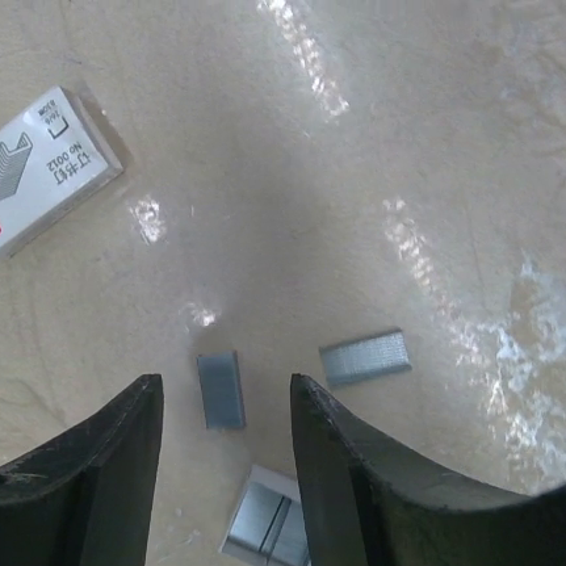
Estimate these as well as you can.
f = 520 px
Where does the white box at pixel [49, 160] sit laterally compared with the fingertips?
5.5 centimetres to the left

Distance the end effector must still advance to draw even with the white box?
about 5.9 centimetres

